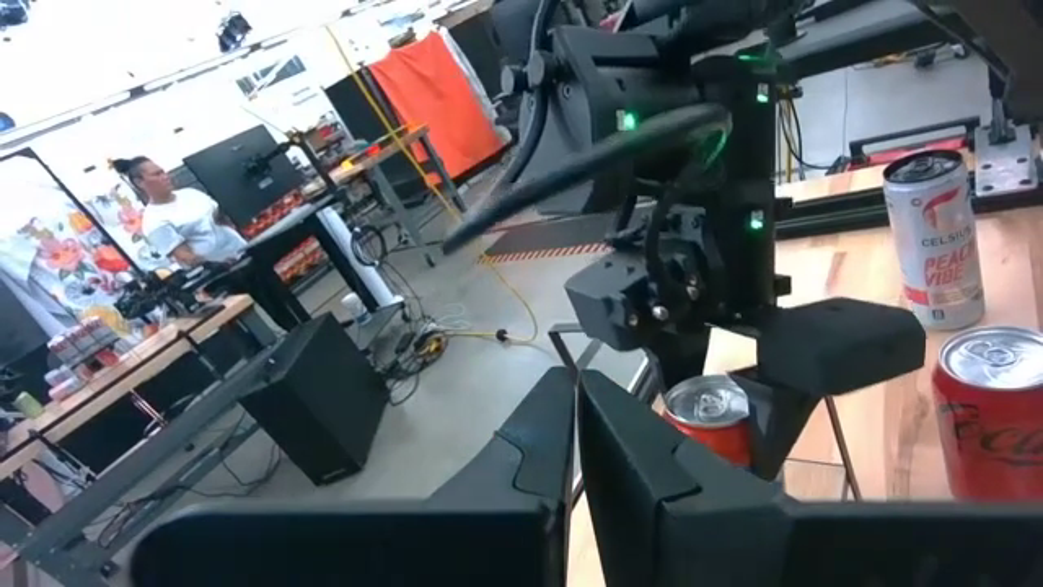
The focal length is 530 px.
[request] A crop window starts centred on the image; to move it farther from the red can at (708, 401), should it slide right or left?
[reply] left
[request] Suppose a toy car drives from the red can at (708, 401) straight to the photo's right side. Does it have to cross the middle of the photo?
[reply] no
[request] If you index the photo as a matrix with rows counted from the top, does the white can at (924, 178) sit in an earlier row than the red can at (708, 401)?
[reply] yes
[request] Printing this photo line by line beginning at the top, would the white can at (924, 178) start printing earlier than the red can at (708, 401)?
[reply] yes
